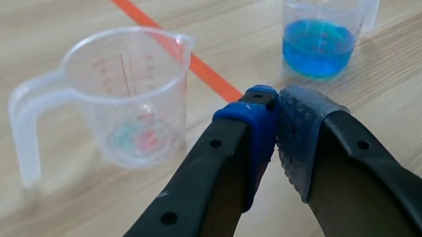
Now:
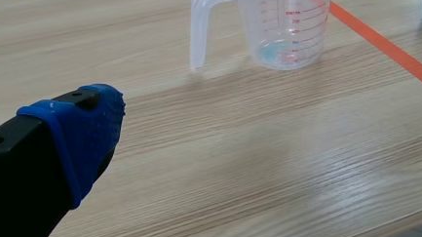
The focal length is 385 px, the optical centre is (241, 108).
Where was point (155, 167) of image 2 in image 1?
out of view
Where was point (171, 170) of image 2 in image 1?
out of view
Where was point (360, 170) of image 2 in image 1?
out of view
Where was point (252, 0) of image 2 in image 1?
[91, 109]
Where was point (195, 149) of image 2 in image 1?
out of view
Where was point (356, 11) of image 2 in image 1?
[214, 62]
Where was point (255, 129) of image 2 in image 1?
out of view
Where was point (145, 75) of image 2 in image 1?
out of view
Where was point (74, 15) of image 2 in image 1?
out of view
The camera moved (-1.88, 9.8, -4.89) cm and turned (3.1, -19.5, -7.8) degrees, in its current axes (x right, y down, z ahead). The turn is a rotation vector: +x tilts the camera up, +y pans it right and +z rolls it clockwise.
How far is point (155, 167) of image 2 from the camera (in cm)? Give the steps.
Same point in image 1: out of view, so can't triangulate
Depth ≈ 28.5 cm
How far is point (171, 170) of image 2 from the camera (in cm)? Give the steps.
Same point in image 1: out of view, so can't triangulate
Depth ≈ 28.1 cm
